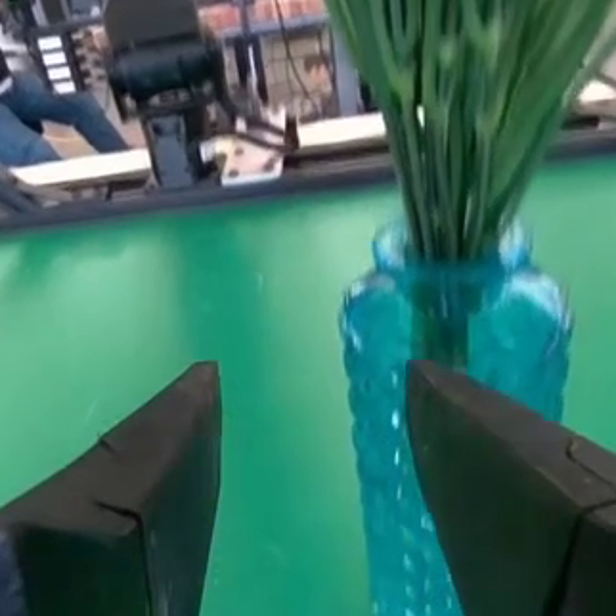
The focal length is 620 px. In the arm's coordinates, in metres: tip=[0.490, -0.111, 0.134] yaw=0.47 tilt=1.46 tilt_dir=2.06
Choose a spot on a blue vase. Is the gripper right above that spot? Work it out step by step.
Blue vase: at (475, 316)
Spot straight below the gripper: below the picture
Gap right in the picture ≈ 0.037 m
Gap up in the picture ≈ 0.024 m
Picture right, in the arm's axes = (cos(yaw), sin(yaw)) = (cos(0.47), sin(0.47)) = (0.892, 0.453)
Picture up, in the arm's axes = (-sin(yaw), cos(yaw)) = (-0.453, 0.892)
Move = gap right × picture right + gap up × picture up = 0.037 × (0.892, 0.453) + 0.024 × (-0.453, 0.892) = (0.022, 0.038) m
Goal = tip + move = (0.490, -0.111) + (0.022, 0.038) = (0.512, -0.073) m
Distance to move = √(0.022² + 0.038²) = 0.044 m
Lined up (within 0.02 m)? 0.044 ≥ 0.02, so no
